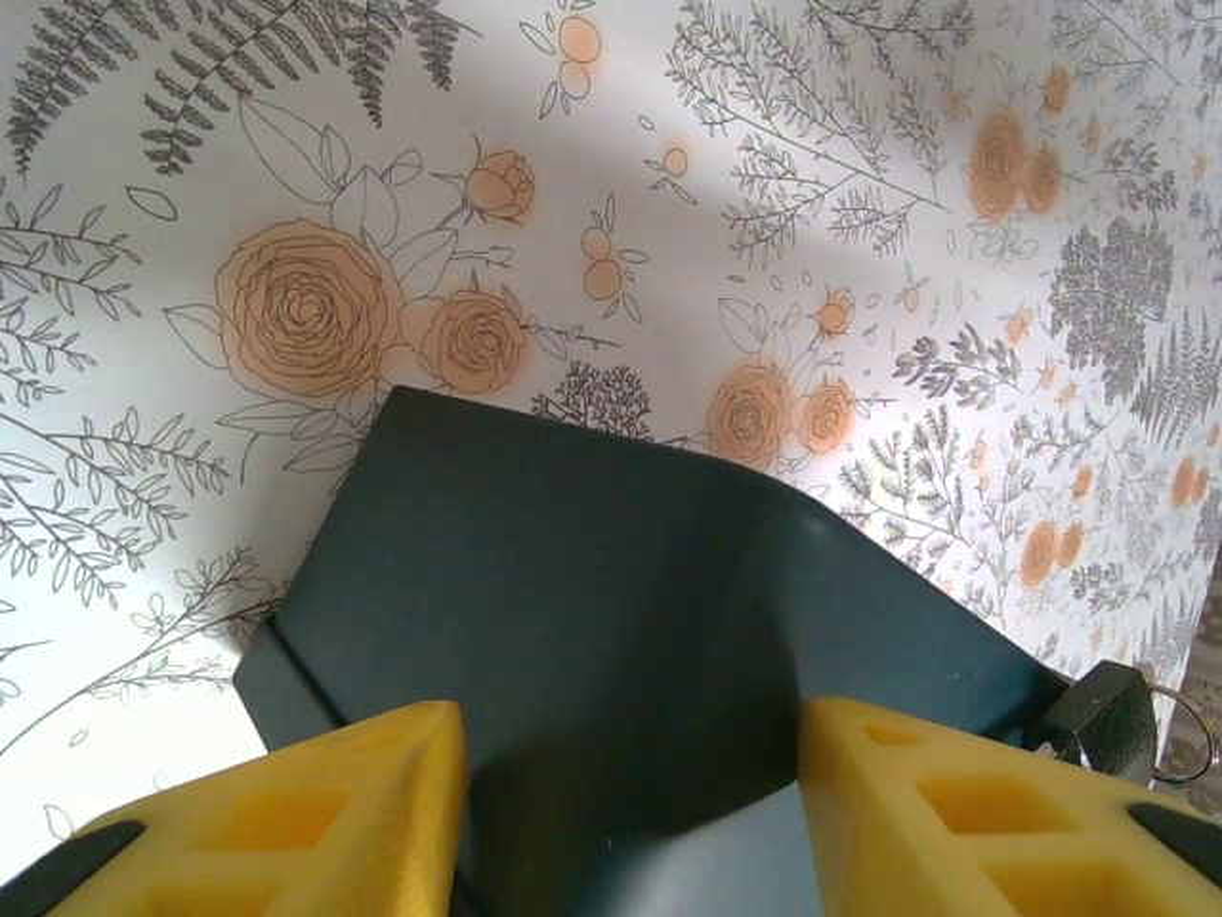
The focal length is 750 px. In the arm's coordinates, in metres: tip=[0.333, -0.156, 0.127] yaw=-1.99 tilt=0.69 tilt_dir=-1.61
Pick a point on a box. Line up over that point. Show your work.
Box: at (631, 593)
Going straight down, the gripper lands at: (631, 732)
Gap right in the picture ≈ 0.004 m
Gap up in the picture ≈ 0.016 m
Picture right, in the arm's axes = (cos(yaw), sin(yaw)) = (cos(-1.99), sin(-1.99)) = (-0.407, -0.913)
Picture up, in the arm's axes = (-sin(yaw), cos(yaw)) = (0.913, -0.407)
Move = gap right × picture right + gap up × picture up = 0.004 × (-0.407, -0.913) + 0.016 × (0.913, -0.407) = (0.013, -0.010) m
Target = tip + move = (0.333, -0.156) + (0.013, -0.010) = (0.346, -0.166) m
Length of the move = √(0.013² + (-0.010)²) = 0.016 m
Lined up to begin with (within 0.02 m)? 0.016 < 0.02, so yes
